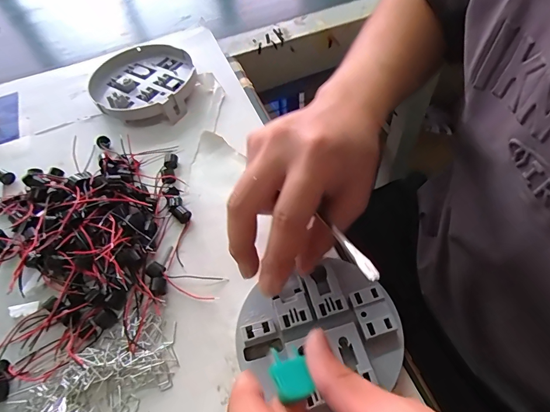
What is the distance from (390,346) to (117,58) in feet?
1.248

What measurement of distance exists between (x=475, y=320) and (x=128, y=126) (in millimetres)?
376

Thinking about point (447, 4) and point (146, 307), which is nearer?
point (146, 307)

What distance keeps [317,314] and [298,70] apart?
1.108 feet

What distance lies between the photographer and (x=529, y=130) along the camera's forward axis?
21.2cm

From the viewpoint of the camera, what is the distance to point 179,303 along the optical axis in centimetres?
26.1

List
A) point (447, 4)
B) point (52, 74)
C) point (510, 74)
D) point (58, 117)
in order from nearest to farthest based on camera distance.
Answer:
point (510, 74), point (447, 4), point (58, 117), point (52, 74)

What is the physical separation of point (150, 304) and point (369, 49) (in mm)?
273

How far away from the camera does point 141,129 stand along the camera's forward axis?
0.358 metres

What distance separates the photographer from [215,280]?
0.268 meters

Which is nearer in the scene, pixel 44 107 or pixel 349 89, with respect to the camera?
pixel 349 89

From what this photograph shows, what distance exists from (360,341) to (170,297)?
0.440 ft

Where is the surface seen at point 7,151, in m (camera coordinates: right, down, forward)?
(-0.254, -0.052, 0.353)

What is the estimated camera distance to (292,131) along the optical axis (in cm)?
21.3

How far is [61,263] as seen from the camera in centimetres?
26.5

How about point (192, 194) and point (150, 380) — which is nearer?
point (150, 380)

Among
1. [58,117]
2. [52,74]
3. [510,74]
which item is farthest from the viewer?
[52,74]

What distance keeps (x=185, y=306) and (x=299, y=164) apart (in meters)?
0.135

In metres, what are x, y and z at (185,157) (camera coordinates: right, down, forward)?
(-0.081, -0.045, 0.335)

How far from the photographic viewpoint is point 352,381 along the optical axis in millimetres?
169

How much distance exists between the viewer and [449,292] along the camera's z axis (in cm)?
35.5

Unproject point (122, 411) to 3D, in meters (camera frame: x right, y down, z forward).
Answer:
(-0.093, 0.125, 0.226)

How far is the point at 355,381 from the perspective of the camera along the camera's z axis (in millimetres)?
169
